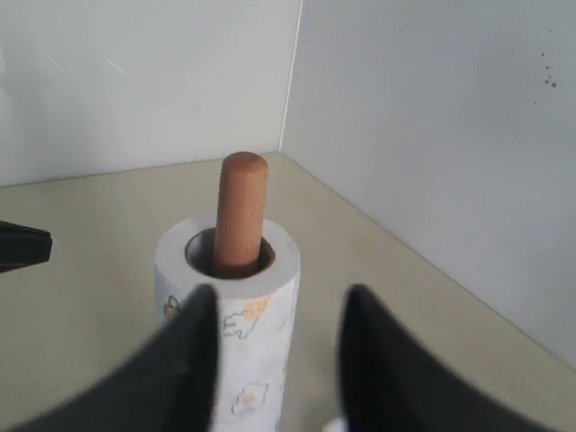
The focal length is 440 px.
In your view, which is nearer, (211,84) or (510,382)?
(510,382)

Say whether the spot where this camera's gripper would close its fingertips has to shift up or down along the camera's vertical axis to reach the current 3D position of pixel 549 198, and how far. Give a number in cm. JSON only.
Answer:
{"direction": "up", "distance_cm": 3.0}

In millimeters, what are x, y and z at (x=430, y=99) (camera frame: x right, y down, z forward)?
(224, -152, 695)

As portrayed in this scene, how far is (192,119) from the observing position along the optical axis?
0.90 m

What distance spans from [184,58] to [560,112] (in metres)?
0.61

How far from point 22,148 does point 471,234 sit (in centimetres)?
72.8

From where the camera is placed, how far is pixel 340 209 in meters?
0.88

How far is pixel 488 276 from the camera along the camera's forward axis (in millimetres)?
658

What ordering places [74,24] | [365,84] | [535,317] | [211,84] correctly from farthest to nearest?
[211,84] → [365,84] → [74,24] → [535,317]

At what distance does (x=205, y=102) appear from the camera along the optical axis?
897mm

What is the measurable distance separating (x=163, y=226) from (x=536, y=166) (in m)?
0.55

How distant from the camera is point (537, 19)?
1.787 feet

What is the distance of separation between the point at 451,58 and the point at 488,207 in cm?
22.3

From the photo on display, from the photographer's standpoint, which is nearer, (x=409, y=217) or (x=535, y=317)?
(x=535, y=317)

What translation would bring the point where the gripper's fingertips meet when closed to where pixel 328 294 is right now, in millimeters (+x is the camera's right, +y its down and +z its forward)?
(60, 109, 520)

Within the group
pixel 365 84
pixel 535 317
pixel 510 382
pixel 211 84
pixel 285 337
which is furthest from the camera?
pixel 211 84

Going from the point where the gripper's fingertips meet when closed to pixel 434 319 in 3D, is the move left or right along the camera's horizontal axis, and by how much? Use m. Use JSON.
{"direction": "right", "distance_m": 0.207}

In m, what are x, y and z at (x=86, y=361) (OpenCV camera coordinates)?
(-0.214, 0.176, 0.480)

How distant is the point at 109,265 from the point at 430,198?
50.2 cm

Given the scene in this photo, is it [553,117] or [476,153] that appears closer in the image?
[553,117]

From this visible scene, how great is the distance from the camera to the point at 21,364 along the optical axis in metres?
0.47

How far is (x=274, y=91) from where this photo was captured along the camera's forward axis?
99.4 centimetres

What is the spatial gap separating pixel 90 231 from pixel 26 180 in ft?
0.60

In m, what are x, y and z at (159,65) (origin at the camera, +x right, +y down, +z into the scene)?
(-0.228, -0.237, 0.801)

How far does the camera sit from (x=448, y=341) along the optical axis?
58.9 centimetres

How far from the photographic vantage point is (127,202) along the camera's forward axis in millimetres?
785

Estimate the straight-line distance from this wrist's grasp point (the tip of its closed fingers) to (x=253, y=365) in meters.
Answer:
0.04
